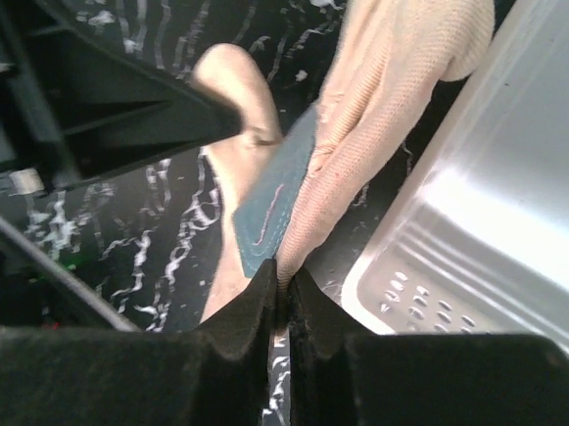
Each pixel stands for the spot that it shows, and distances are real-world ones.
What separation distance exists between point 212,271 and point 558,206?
0.24 metres

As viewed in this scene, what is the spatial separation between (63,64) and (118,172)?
4.9 cm

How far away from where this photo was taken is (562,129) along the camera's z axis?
0.665 ft

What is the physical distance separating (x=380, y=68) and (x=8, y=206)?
0.41 metres

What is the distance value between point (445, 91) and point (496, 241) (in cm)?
9.3

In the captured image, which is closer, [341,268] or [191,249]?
[341,268]

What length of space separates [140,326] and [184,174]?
14.8 centimetres

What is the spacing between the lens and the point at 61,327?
372mm

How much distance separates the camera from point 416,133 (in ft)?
0.77

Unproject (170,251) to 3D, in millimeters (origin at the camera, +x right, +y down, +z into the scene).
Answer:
(-94, 32, 321)

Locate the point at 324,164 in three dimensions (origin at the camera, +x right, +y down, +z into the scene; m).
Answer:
(0.014, -0.017, 0.130)

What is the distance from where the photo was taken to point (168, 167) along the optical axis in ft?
1.02

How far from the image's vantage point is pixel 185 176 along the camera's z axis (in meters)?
0.30

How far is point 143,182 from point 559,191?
293mm

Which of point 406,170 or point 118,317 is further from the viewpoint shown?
point 118,317

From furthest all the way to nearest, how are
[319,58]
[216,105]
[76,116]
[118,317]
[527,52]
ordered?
1. [118,317]
2. [319,58]
3. [527,52]
4. [216,105]
5. [76,116]

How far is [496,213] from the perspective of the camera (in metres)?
0.22

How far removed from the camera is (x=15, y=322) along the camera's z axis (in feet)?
1.13

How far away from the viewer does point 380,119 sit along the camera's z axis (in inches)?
4.71

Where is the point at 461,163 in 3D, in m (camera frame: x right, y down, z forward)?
(0.105, -0.030, 0.225)

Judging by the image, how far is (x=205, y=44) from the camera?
283 mm

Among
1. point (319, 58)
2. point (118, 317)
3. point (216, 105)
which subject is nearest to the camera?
point (216, 105)

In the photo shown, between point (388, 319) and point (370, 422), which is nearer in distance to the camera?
point (370, 422)
